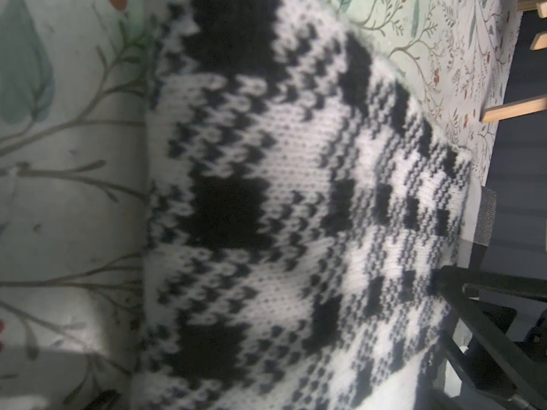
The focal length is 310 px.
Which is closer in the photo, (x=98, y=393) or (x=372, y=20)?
(x=98, y=393)

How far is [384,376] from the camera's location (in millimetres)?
157

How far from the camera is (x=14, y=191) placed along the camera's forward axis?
0.245ft

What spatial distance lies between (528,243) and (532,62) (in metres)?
0.304

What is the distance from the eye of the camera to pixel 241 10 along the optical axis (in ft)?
0.227

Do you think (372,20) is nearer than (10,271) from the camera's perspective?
No

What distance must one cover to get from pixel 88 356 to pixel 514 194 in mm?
667

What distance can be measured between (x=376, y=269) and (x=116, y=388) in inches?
4.26

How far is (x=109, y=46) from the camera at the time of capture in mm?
88

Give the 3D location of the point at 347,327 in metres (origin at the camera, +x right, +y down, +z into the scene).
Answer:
(0.029, 0.045, 0.117)

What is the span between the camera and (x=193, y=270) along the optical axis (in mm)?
75

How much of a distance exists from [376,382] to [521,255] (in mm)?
525

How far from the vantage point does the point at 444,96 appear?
305 millimetres

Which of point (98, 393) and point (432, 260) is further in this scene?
point (432, 260)

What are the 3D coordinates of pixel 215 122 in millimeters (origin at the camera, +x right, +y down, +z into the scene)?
(-13, -17, 71)

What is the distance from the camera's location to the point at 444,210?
195mm

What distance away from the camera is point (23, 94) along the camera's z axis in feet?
0.245

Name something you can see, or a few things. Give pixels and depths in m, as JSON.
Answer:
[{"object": "knit", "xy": [257, 243], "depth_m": 0.080}]
